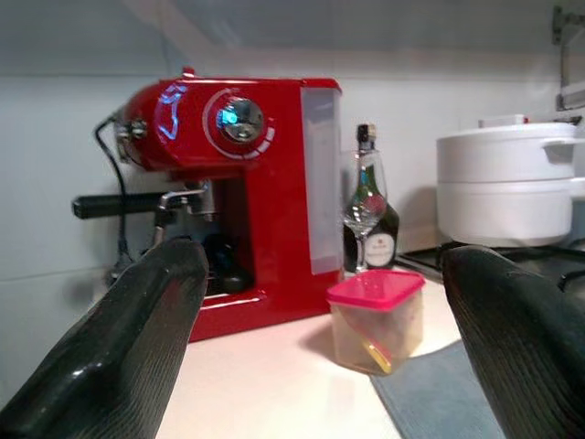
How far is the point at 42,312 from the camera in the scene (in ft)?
1.781

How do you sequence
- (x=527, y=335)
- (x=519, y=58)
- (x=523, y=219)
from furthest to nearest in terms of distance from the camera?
(x=519, y=58) > (x=523, y=219) > (x=527, y=335)

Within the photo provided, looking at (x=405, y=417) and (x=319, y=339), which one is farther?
(x=319, y=339)

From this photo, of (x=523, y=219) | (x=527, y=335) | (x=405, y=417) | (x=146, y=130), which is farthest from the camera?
(x=523, y=219)

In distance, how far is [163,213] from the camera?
39.7 cm

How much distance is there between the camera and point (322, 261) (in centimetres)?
44.5

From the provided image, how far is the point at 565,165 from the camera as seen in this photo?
1.700 ft

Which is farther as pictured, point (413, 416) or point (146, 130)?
point (146, 130)

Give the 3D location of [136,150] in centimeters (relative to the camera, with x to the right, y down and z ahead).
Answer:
(-17.1, -7.5, 39.1)

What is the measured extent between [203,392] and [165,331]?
0.267 meters

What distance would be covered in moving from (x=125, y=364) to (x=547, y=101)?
1.052 meters

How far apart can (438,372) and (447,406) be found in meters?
0.045

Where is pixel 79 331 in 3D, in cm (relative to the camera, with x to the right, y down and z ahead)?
(-3.6, 1.8, 6.0)

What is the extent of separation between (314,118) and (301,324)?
0.238 meters

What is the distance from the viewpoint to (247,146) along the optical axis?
15.37 inches

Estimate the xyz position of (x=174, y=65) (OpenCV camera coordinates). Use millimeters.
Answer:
(-189, -239, 563)

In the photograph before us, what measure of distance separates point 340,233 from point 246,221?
4.82 inches

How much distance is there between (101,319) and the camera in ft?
0.202

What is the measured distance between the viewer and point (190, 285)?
0.084 metres

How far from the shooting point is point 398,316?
31.5 centimetres

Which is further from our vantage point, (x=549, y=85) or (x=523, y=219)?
(x=549, y=85)

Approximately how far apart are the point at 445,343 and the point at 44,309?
0.551 metres

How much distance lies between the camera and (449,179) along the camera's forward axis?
576 mm
